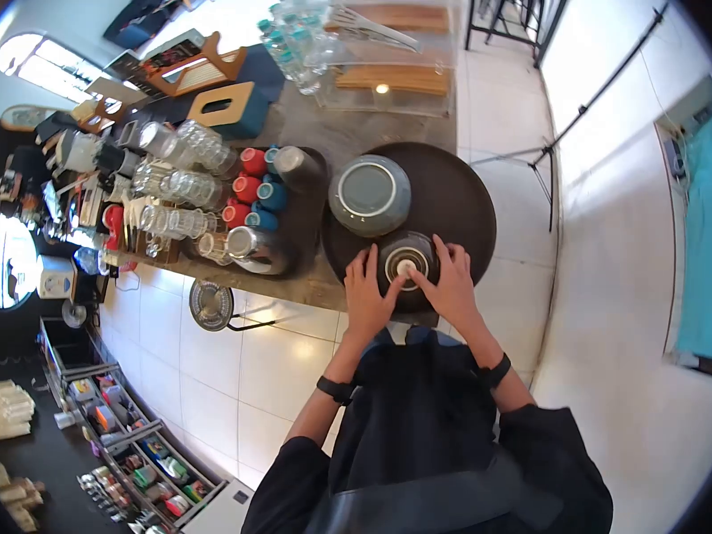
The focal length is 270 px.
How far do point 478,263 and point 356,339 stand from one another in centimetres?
26.3

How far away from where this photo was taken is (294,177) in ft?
1.761

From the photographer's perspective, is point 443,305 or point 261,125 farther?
point 261,125

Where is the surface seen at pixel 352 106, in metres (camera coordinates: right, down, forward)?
(-0.006, -0.381, 0.571)

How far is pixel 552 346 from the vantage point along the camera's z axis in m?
1.063

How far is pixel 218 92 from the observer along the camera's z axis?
54.5cm

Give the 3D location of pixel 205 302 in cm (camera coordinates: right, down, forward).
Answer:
(-73.0, 17.4, 118.0)

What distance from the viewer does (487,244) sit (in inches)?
18.65

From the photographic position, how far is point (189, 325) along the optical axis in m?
1.758

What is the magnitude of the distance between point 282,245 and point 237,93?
409mm

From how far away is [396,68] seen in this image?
1.806ft

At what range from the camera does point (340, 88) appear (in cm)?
57.5

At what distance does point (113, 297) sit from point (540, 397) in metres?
3.627

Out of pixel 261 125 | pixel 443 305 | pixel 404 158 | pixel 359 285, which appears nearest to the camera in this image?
pixel 443 305

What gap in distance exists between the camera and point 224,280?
0.599m

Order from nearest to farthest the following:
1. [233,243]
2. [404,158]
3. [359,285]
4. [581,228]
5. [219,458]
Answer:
[233,243] < [359,285] < [404,158] < [581,228] < [219,458]

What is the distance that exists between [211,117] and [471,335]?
2.421 ft

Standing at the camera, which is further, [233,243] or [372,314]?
[372,314]

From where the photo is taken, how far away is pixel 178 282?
70.63 inches

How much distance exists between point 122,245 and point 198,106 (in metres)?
0.542

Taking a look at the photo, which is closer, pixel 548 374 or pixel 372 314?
pixel 372 314

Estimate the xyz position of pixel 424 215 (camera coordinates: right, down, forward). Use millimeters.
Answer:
(132, -97, 505)

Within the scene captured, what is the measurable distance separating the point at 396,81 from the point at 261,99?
36.6 centimetres
